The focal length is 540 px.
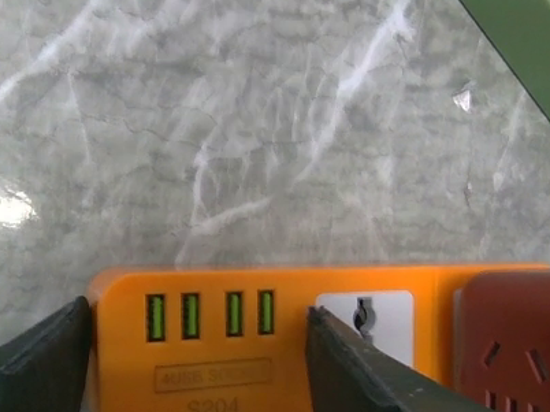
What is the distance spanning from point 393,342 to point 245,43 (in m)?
0.109

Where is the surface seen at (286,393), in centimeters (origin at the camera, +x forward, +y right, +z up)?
(14.6, 0.3, -5.2)

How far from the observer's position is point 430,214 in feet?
0.695

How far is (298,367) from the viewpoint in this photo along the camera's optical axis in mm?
148

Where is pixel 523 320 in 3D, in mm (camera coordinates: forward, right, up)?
(141, 63, -30)

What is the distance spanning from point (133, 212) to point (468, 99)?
14.0 centimetres

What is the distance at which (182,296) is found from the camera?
13.8 centimetres

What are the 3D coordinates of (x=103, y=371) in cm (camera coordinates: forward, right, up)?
(12.9, -4.3, -4.2)

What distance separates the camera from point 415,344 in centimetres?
16.5

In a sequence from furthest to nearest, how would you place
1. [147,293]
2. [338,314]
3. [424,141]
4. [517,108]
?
[517,108] > [424,141] > [338,314] > [147,293]

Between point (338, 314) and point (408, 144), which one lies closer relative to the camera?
point (338, 314)

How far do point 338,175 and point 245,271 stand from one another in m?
0.066

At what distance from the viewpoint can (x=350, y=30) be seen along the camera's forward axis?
204 millimetres

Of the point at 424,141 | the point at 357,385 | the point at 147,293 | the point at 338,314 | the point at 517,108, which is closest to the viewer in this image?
the point at 357,385

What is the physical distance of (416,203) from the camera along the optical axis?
0.688 feet

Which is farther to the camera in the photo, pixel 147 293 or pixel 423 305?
pixel 423 305

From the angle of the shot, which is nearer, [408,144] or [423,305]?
[423,305]

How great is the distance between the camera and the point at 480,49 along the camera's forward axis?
0.749ft

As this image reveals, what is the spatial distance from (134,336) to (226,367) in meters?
0.026

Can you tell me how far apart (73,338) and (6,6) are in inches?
4.02

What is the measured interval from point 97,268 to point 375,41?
0.426 ft

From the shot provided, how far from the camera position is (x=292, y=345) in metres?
0.148

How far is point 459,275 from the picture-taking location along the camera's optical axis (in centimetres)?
17.3
